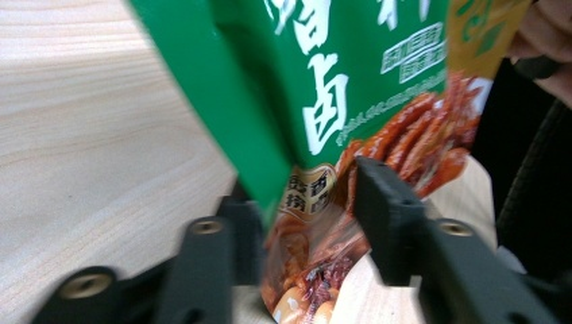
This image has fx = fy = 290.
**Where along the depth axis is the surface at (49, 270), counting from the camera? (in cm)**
10.5

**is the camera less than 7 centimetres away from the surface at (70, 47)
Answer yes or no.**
no

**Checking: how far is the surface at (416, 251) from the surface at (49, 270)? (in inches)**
4.8

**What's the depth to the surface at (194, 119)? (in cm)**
18.7

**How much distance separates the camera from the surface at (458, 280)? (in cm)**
5.3

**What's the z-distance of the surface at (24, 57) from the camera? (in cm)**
15.4

